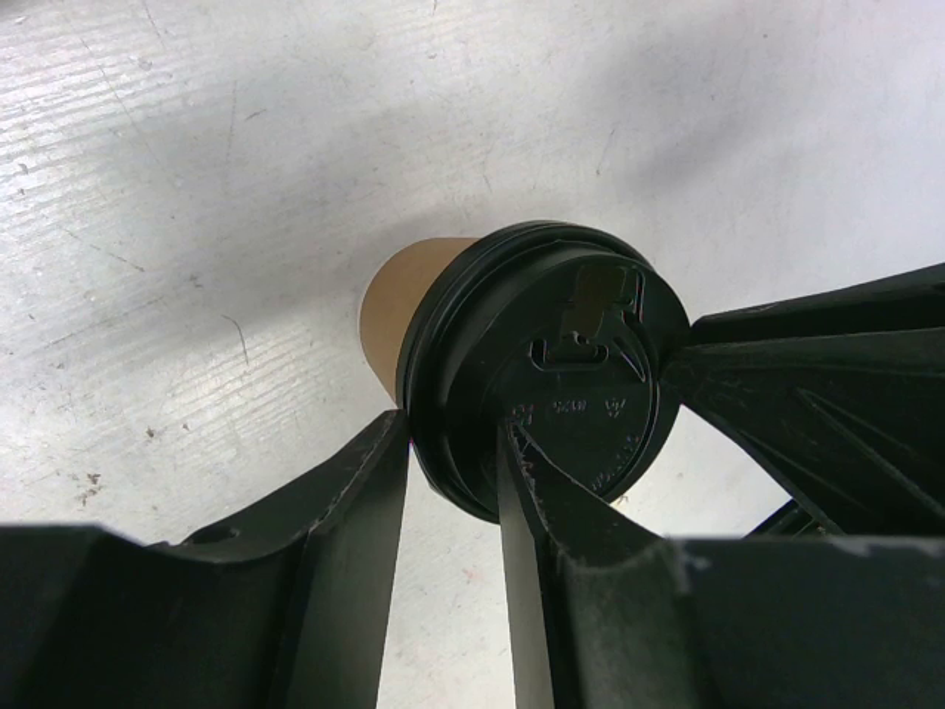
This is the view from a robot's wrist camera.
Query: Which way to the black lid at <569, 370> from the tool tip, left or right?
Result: right
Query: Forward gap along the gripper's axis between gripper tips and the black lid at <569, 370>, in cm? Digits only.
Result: 1.7
